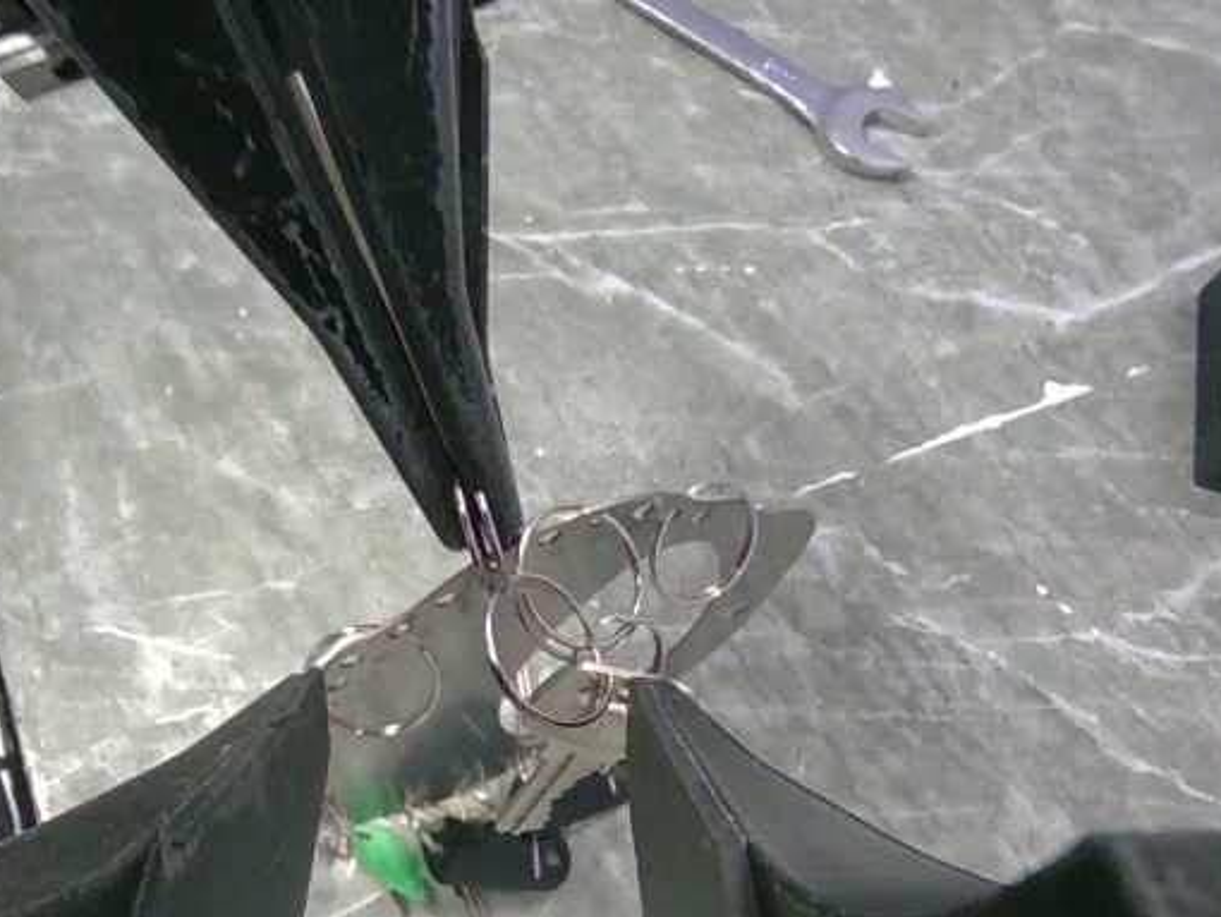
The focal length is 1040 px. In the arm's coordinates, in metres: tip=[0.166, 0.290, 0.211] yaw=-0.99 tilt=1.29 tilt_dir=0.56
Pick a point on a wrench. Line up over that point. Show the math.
Wrench: at (827, 106)
Spot straight below the gripper: (476, 752)
Gap right in the picture ≈ 0.156 m
Gap up in the picture ≈ 0.341 m
Picture right, in the arm's axes = (cos(yaw), sin(yaw)) = (cos(-0.99), sin(-0.99)) = (0.549, -0.836)
Picture up, in the arm's axes = (-sin(yaw), cos(yaw)) = (0.836, 0.549)
Move = gap right × picture right + gap up × picture up = 0.156 × (0.549, -0.836) + 0.341 × (0.836, 0.549) = (0.371, 0.057) m
Goal = tip + move = (0.166, 0.290) + (0.371, 0.057) = (0.537, 0.347) m
Distance to move = √(0.371² + 0.057²) = 0.375 m
Already lined up (within 0.02 m)? 0.375 ≥ 0.02, so no
